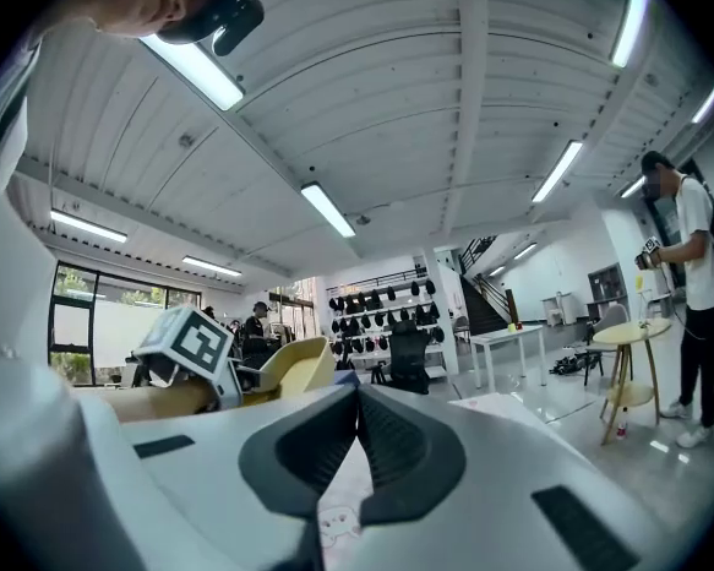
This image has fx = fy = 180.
the container at <290, 368> range from camera = 0.32 m
point <366, 183> distance from viewpoint = 2.28 m
distance between the container at <290, 368> and point <415, 344> = 1.97 m
depth of point <419, 382> = 1.83 m
point <415, 344> distance to camera = 2.03 m
estimated 3D distance, point <419, 382> to point <366, 183> = 2.53 m
dist point <382, 255> to point <393, 150> = 2.53 m
